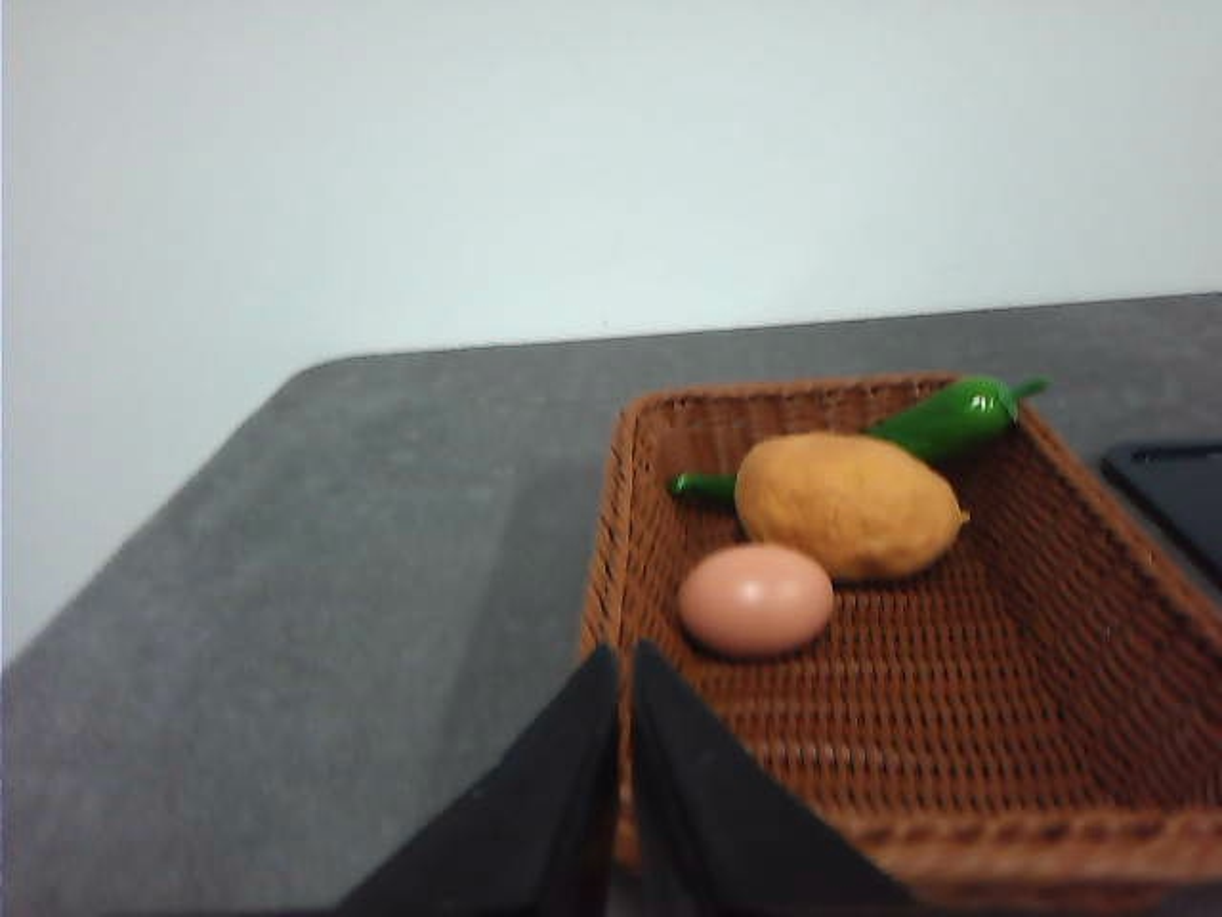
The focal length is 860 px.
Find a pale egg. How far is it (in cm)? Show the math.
Location: (757, 597)
Edges: (678, 601), (833, 601)
Size in pixels = 833 − 678 = 155 px
Real size ≈ 5.9 cm
Distance = focal length × real size ÷ size in pixels = 860 × 5.9 ÷ 155 = 32.7 cm
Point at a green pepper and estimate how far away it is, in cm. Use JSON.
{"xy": [946, 417], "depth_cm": 39.6}
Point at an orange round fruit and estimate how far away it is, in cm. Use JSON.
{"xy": [848, 503], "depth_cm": 34.7}
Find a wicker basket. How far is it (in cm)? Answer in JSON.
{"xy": [1072, 633], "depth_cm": 31.4}
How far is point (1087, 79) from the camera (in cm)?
66.2
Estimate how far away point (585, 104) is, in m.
0.664
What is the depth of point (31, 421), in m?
0.763
